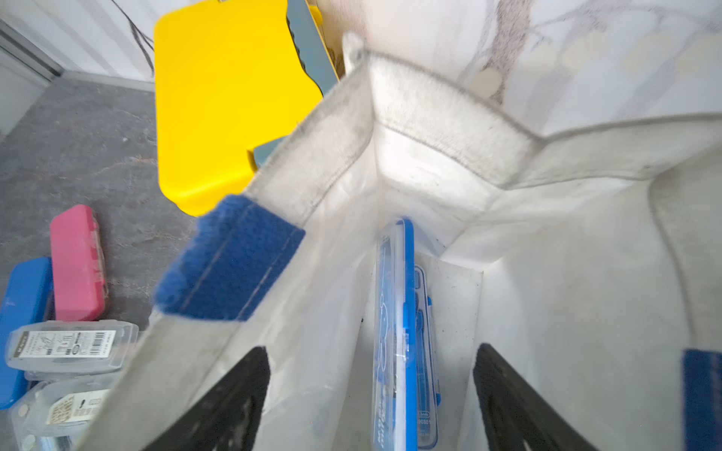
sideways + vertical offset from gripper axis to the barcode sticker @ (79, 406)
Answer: left by 11.0 inches, down by 6.8 inches
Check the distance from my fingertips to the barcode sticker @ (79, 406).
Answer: 13.3 inches
